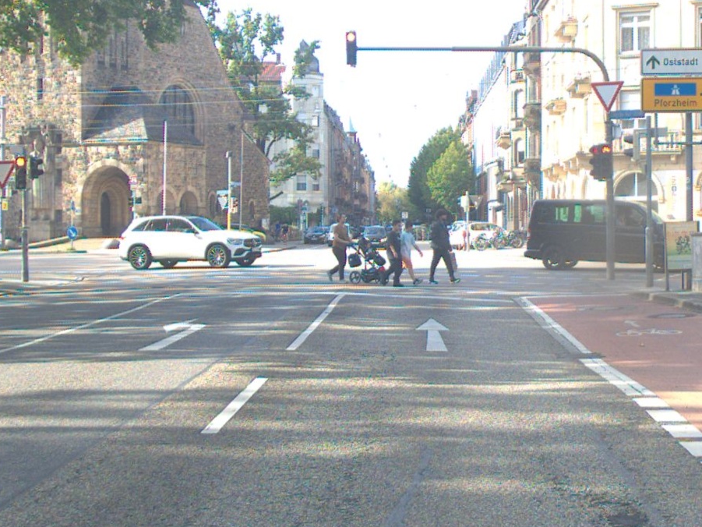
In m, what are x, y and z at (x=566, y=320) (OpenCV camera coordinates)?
(3.23, 0.82, 18.81)

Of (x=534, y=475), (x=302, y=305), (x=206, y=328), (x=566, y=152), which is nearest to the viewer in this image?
(x=534, y=475)

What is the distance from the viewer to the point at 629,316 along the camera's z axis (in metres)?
18.6

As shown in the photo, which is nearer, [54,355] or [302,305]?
[54,355]

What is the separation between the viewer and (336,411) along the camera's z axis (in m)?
9.99

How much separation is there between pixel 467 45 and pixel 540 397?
71.6 ft

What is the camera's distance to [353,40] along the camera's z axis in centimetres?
3245

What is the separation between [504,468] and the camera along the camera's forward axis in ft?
25.4

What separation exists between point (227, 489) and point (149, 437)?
5.85 ft

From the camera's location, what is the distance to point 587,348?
49.3ft

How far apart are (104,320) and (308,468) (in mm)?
12503

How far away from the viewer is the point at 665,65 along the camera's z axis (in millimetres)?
23472

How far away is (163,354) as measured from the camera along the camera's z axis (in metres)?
14.5

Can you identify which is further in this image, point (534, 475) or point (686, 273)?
point (686, 273)

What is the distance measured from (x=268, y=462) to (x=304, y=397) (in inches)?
106

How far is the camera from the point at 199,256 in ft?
132

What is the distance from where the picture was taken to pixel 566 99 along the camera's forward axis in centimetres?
7193

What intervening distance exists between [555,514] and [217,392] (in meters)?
5.09

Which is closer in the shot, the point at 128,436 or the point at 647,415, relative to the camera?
the point at 128,436

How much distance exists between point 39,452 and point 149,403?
215cm

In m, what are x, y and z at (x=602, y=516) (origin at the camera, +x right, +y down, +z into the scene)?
(1.29, 1.23, 6.38)

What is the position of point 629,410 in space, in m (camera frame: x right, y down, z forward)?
(2.20, 1.11, 9.85)

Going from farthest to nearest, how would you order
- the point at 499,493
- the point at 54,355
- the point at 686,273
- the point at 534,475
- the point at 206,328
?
the point at 686,273 → the point at 206,328 → the point at 54,355 → the point at 534,475 → the point at 499,493
